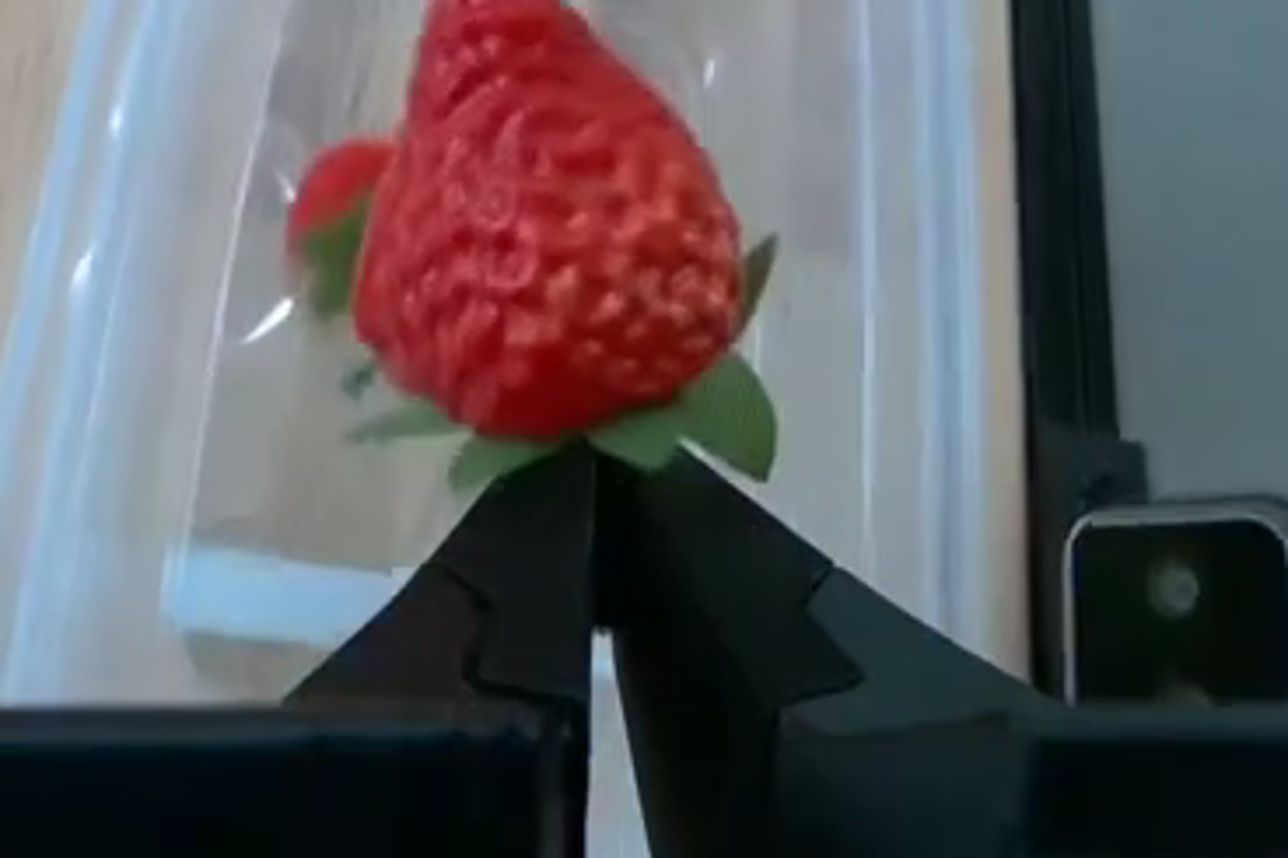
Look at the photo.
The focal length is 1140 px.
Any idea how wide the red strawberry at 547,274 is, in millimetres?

It's about 31 mm across.

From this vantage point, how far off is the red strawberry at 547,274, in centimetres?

About 8.5 cm.

